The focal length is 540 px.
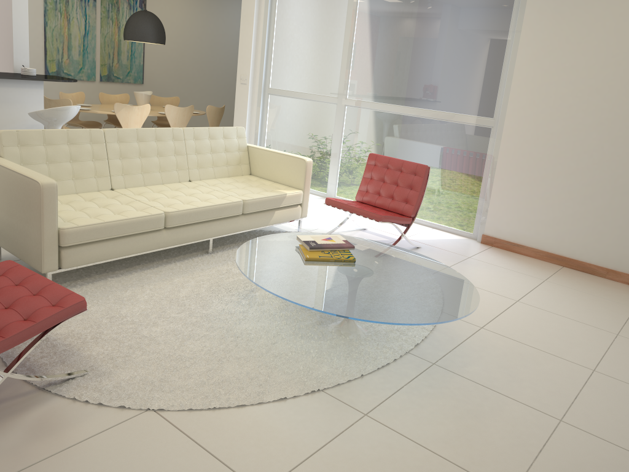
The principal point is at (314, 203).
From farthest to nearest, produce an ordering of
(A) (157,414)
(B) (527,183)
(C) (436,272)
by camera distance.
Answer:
(B) (527,183) → (C) (436,272) → (A) (157,414)

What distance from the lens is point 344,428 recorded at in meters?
2.46

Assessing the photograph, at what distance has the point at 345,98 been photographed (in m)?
6.59

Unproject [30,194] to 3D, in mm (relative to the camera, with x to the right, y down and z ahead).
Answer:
(-1747, -58, 3344)

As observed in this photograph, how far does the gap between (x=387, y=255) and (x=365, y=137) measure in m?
3.08

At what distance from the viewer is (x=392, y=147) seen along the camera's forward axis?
627 centimetres

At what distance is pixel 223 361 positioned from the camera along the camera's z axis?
289 centimetres

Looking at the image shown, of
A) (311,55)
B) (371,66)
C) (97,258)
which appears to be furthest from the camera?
(311,55)

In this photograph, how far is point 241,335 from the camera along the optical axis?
3.16 meters

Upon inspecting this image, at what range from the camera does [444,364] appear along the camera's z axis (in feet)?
10.2

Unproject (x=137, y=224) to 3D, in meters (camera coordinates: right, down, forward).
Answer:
(-1.24, 0.15, 3.81)

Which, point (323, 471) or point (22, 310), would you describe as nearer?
point (323, 471)

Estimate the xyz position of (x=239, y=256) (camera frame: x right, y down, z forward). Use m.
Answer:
(-0.46, 0.32, 3.33)

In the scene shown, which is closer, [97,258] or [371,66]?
[97,258]

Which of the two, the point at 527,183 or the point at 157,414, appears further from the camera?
the point at 527,183

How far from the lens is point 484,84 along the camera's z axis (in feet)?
18.1

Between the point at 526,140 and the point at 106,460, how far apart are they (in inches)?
179

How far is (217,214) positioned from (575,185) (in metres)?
3.26

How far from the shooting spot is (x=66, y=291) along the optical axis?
262cm

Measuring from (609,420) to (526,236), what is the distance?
110 inches

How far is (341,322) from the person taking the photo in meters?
3.38

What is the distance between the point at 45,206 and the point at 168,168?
1.62 meters

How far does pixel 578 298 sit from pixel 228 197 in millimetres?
2972
